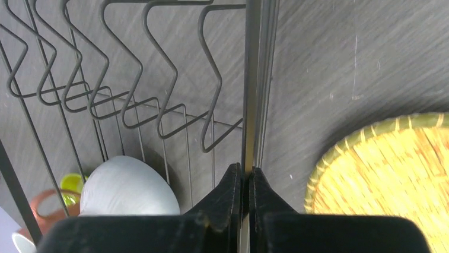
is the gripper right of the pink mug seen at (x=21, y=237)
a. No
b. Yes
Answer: b
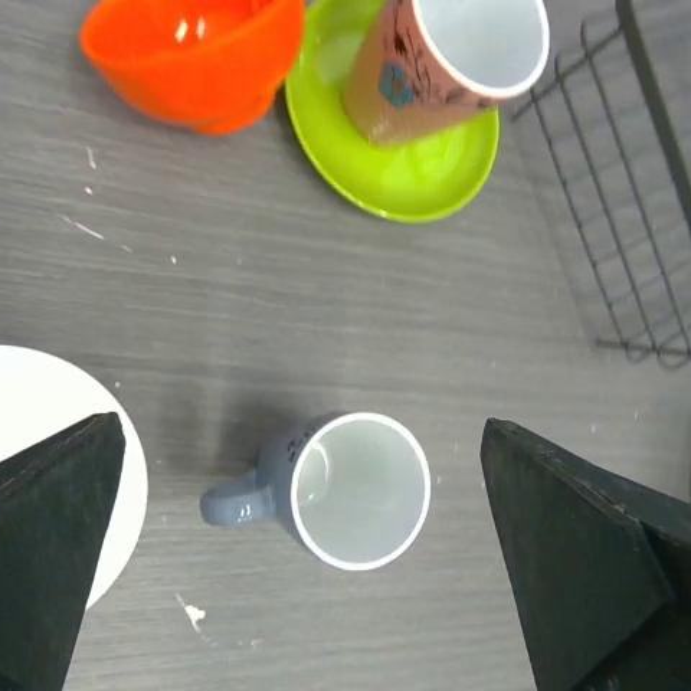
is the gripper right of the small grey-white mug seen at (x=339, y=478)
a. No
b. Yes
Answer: a
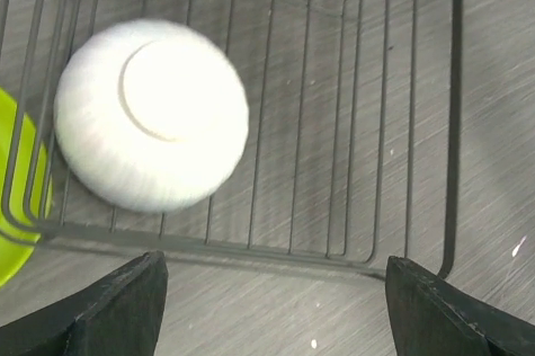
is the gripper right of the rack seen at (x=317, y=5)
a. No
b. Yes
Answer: a
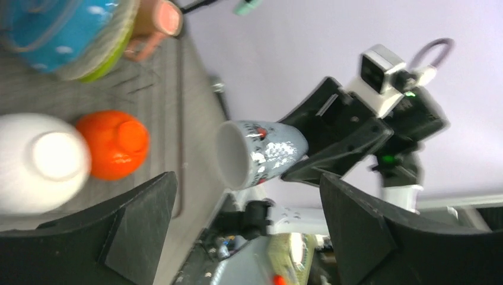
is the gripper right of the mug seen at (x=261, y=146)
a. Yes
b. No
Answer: b
